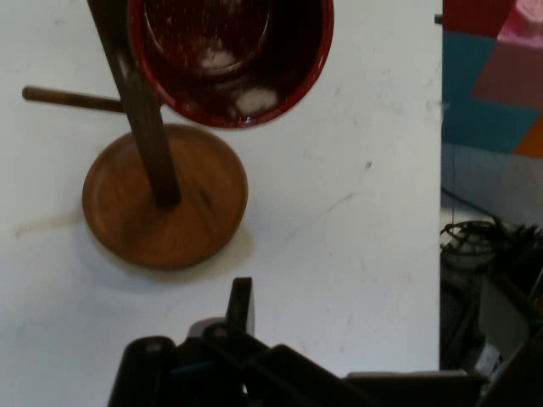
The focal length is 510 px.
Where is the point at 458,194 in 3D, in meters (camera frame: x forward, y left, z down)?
(1.170, -0.423, -0.019)

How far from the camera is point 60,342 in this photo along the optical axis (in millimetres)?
423

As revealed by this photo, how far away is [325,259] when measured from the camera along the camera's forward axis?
1.511 ft

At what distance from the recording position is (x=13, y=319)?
431 millimetres

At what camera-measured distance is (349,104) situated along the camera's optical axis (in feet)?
1.790

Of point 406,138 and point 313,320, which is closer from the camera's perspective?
point 313,320

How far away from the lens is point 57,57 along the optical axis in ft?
1.888

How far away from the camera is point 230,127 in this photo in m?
0.268

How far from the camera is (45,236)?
46.8 centimetres

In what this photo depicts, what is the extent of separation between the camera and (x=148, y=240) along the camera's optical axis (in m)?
0.461

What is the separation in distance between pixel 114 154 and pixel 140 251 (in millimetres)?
106

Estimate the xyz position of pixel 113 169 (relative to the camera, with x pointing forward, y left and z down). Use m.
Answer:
(0.491, 0.151, -0.032)

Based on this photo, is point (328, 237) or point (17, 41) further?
point (17, 41)

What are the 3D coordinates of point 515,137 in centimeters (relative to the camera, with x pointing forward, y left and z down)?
(115.1, -54.1, -14.5)

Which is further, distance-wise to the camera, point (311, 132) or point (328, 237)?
point (311, 132)

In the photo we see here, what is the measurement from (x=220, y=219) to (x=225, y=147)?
0.077 meters

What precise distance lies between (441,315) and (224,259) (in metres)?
0.565

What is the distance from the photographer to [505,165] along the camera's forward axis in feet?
3.943

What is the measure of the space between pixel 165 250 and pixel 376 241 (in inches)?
7.49

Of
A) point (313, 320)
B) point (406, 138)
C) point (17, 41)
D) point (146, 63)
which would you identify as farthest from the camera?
point (17, 41)

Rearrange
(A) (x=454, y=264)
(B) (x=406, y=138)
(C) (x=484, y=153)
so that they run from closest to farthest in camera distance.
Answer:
(B) (x=406, y=138) → (A) (x=454, y=264) → (C) (x=484, y=153)

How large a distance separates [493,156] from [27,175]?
1.040 meters

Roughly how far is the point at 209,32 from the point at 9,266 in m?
0.280
